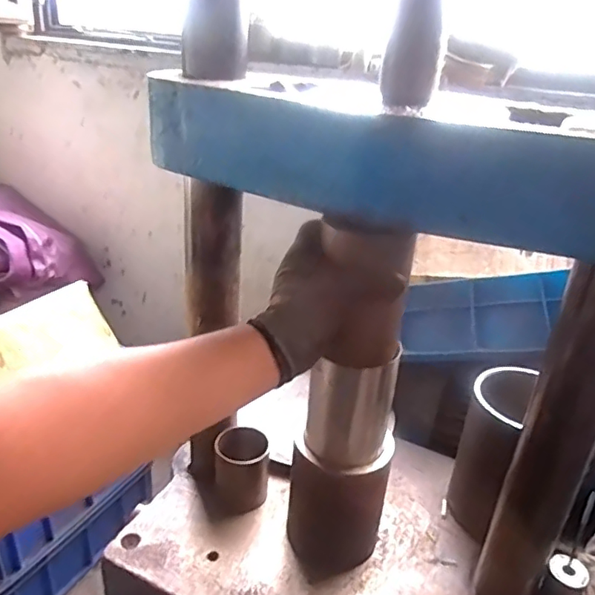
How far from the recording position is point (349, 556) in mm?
636

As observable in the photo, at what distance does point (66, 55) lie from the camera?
1319 millimetres

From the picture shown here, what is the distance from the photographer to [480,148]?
0.388m

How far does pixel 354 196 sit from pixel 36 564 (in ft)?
3.008

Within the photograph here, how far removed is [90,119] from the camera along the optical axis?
53.67 inches

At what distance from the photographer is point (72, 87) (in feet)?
4.406

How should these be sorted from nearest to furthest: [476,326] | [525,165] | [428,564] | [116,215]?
1. [525,165]
2. [428,564]
3. [476,326]
4. [116,215]

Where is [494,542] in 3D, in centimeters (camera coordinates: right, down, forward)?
(21.2, 26.4, 59.3)

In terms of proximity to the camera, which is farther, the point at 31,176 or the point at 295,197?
the point at 31,176

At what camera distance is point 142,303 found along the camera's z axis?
1.488 meters

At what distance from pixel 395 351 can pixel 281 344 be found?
150 mm

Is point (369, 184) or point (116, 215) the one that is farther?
point (116, 215)

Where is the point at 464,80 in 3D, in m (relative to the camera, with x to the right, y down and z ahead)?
(0.281, -0.366, 0.930)

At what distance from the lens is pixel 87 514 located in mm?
1047

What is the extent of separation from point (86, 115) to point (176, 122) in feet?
3.207

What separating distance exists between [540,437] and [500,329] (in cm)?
31.4

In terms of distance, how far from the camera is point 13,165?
1.486 meters

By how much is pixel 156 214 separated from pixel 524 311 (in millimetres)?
944

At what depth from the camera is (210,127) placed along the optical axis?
0.498 meters

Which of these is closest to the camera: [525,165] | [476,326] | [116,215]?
[525,165]

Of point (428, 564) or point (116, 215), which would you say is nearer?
point (428, 564)

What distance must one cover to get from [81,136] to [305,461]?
111.2cm

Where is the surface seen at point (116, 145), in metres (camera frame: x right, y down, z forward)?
(-0.448, -0.378, 1.367)
